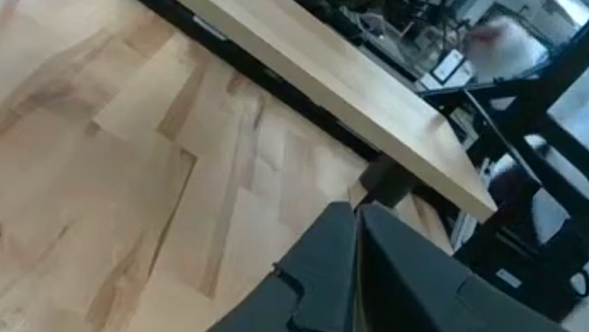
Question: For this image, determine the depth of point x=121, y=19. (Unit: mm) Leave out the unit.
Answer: 623

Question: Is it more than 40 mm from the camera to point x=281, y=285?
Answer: Yes.

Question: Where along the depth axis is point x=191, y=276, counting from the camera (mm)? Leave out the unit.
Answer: 368

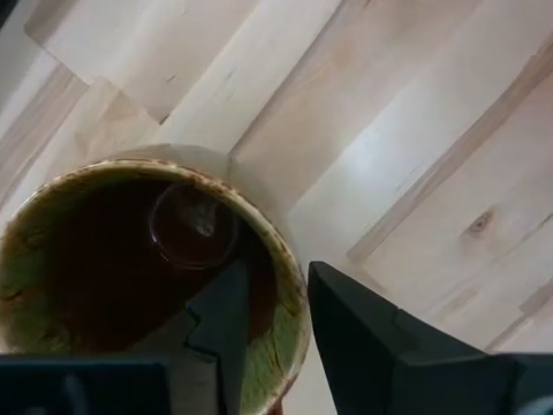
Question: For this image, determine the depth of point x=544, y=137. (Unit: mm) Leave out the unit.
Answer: 255

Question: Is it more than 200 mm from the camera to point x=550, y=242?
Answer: Yes.

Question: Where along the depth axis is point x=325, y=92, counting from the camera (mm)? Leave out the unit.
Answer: 242

